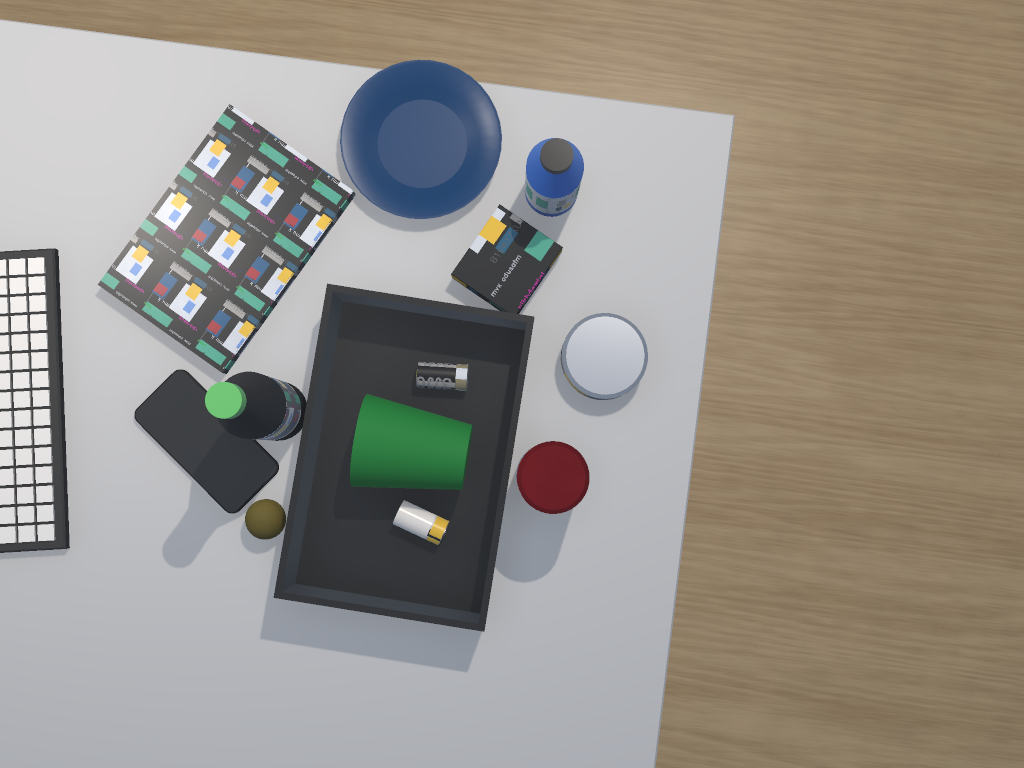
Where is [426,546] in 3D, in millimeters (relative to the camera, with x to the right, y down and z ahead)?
(-85, 162, 1189)

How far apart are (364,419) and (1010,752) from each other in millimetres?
1220

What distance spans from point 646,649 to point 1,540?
2.123ft

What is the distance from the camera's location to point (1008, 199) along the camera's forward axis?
1829 mm

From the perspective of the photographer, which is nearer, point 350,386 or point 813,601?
point 350,386

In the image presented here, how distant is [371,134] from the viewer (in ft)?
3.971

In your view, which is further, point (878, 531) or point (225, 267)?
point (878, 531)

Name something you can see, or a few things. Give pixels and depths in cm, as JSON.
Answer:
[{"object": "bottle", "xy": [553, 176], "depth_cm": 109.0}]

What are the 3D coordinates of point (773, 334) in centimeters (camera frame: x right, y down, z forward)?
(39.9, -7.5, 181.5)

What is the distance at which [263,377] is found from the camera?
1059mm

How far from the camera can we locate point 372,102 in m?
1.206

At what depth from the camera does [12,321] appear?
3.898 feet

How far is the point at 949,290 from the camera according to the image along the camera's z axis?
1820mm

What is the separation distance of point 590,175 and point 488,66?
27.28 inches

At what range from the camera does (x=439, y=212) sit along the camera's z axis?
3.910 ft

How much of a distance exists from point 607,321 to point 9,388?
59.7 cm

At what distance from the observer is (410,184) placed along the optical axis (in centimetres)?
121.1

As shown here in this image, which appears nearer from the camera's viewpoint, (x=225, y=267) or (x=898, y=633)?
(x=225, y=267)
